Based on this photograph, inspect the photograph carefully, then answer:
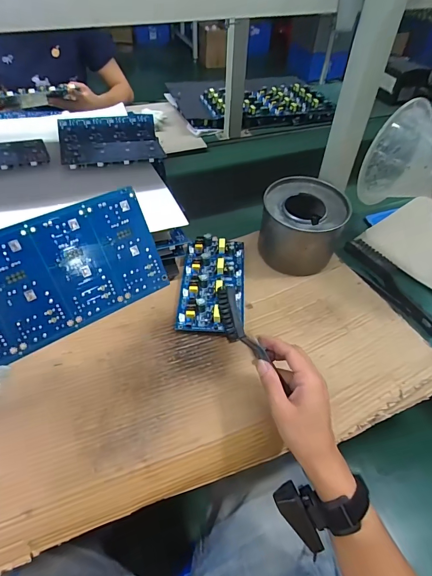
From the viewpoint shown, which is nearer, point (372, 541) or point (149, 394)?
point (372, 541)

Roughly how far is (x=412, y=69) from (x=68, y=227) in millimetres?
1326

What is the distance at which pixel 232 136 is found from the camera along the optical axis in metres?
0.988

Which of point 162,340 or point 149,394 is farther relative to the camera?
point 162,340

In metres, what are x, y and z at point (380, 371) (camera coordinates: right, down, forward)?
(0.238, 0.120, 0.500)

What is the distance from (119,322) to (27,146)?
421 millimetres

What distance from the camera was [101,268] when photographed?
0.323m

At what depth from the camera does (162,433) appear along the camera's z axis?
1.426 ft

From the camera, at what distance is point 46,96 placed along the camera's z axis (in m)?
0.904

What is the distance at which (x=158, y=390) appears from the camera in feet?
1.549

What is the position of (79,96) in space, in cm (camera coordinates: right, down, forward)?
(-37.2, -52.4, 94.7)

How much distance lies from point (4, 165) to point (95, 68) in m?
0.667

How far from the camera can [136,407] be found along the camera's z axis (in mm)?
455

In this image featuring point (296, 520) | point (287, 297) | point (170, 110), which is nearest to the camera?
point (296, 520)

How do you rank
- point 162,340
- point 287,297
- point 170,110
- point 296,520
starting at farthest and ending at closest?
point 170,110, point 287,297, point 162,340, point 296,520

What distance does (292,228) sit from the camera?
1.778 ft

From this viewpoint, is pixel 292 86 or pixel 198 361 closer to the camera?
pixel 198 361

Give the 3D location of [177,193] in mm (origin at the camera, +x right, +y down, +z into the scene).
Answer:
(-95, -233, 856)

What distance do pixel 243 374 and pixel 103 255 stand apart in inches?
10.25

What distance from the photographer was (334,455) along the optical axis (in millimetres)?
373

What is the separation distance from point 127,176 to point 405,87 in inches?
44.50

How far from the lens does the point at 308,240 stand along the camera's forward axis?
545mm

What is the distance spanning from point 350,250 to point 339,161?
166 millimetres
